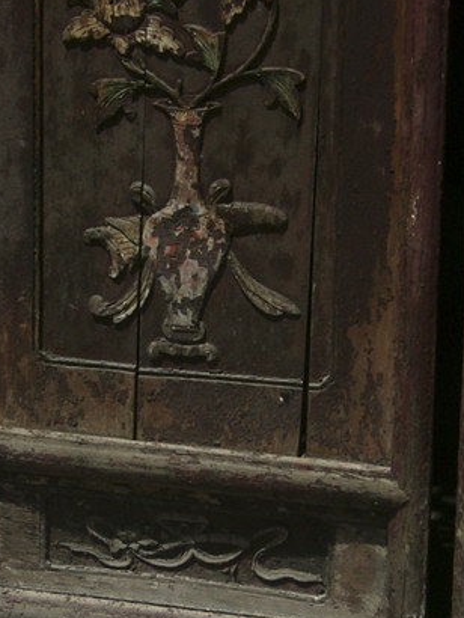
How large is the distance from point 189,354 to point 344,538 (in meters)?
0.38

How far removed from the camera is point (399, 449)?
2272mm

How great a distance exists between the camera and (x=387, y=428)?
2.29 m

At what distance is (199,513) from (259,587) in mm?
157

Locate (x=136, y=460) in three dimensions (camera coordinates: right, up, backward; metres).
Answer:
(-0.15, -0.24, -2.38)

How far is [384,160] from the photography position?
7.16 feet

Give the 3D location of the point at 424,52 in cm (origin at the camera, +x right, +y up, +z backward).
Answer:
(28, 37, -210)

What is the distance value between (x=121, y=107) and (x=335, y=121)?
0.34 meters

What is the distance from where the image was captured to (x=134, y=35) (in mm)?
2226

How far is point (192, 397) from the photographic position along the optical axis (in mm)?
2361

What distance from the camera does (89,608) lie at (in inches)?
97.9

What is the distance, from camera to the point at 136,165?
2.29 meters

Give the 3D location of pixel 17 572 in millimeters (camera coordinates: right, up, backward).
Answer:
(-366, -448, -2531)

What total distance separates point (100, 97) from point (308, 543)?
788 mm

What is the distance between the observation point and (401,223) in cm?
219

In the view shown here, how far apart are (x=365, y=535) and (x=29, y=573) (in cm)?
59

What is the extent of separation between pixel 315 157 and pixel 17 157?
0.48 meters

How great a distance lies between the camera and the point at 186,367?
2.35 meters
